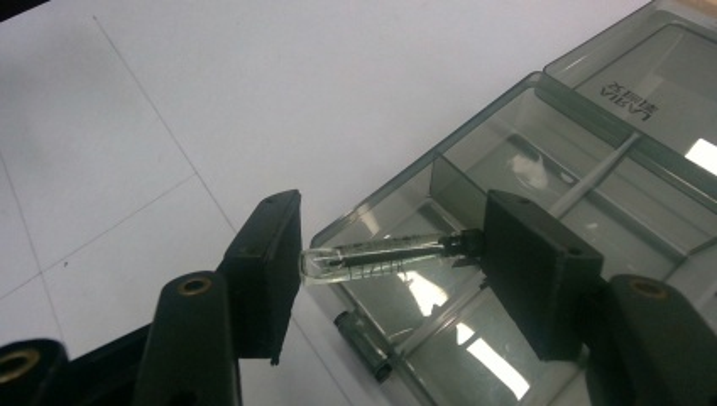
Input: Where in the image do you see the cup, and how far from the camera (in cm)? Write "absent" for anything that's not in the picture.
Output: absent
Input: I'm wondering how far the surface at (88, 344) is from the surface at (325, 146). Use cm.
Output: 15.0cm.
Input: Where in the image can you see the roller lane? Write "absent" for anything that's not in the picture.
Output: absent
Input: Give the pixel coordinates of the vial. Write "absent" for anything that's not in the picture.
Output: (381, 256)
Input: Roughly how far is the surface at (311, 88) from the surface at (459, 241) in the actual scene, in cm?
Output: 17.2cm.
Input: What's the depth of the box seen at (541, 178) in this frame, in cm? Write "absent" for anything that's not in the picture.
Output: 18.4cm.
